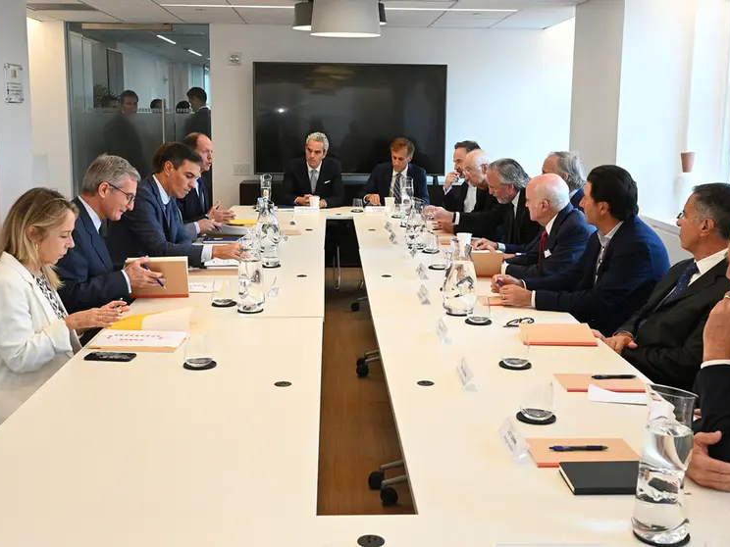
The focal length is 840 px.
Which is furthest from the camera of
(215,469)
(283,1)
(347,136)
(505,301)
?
(347,136)

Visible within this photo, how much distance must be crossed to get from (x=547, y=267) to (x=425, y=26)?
615 cm

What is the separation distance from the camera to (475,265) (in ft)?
14.2

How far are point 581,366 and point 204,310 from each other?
5.22 ft

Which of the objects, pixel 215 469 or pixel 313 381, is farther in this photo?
pixel 313 381

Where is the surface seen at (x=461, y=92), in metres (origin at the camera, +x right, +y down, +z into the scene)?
(1.17, -2.19, 10.18)

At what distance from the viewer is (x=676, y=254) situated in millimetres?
6723

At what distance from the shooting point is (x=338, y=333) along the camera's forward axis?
21.0 feet

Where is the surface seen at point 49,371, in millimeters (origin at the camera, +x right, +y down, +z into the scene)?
(-1113, 344, 2946)

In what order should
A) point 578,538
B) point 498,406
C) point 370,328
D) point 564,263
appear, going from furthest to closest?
point 370,328
point 564,263
point 498,406
point 578,538

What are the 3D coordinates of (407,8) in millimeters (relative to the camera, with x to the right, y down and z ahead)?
(425, -2643, 8376)

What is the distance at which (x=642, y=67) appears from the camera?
7.17 metres

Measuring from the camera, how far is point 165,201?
5078 mm

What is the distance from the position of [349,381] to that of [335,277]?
3402mm

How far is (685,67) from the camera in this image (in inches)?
279

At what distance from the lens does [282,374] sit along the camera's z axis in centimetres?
267

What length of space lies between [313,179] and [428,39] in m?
2.95

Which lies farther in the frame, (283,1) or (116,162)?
(283,1)

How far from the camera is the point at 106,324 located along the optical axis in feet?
10.3

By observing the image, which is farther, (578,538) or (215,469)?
(215,469)

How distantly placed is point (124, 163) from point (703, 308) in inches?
105

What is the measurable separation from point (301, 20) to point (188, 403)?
4.48 metres

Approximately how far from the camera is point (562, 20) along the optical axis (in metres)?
9.41
